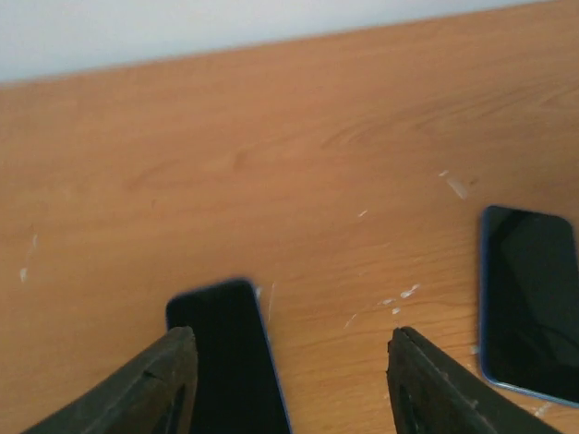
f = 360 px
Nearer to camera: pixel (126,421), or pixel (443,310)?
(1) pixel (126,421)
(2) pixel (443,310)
(1) pixel (126,421)

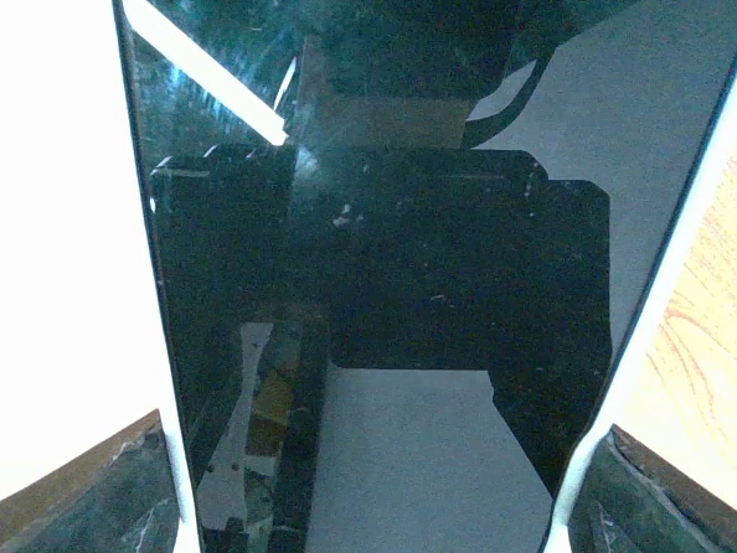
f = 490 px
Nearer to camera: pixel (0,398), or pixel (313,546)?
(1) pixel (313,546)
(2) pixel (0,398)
(1) pixel (313,546)

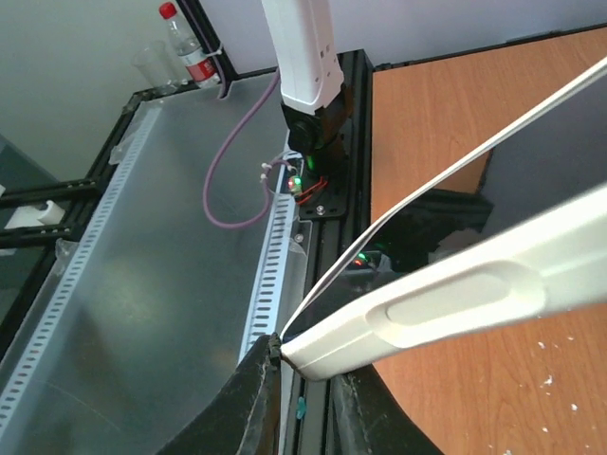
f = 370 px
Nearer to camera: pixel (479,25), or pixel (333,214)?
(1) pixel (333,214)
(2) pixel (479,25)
(1) pixel (333,214)

